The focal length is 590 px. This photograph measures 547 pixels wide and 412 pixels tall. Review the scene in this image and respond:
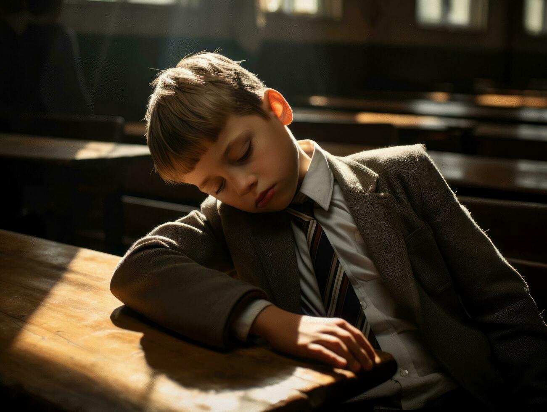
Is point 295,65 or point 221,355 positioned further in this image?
point 295,65

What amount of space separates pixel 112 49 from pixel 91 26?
29 centimetres

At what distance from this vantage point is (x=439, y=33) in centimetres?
1220

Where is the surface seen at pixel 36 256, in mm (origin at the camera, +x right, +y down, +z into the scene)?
(-508, 109, 1275)

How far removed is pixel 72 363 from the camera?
764 millimetres

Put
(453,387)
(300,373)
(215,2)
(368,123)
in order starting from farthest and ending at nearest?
(215,2) → (368,123) → (453,387) → (300,373)

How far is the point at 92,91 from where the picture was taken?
4.72 m

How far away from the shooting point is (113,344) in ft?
2.76

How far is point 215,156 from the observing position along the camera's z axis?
3.45 feet

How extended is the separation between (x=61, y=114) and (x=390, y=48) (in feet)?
28.6

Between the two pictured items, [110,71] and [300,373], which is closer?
[300,373]

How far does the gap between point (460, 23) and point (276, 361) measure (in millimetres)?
13138

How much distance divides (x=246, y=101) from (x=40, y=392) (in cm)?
62

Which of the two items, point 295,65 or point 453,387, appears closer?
point 453,387

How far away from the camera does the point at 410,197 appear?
1.18 metres

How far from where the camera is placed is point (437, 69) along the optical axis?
1223 cm

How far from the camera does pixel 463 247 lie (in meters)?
1.14

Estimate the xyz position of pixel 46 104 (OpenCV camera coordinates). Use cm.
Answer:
(-156, -70, 408)

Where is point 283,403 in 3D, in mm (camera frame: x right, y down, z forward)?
(11, 222, 669)

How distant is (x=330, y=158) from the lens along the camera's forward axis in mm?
1216

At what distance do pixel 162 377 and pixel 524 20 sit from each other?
47.3ft

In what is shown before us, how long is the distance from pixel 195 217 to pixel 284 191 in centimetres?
21

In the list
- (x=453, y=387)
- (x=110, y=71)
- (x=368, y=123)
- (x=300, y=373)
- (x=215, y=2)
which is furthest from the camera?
(x=215, y=2)
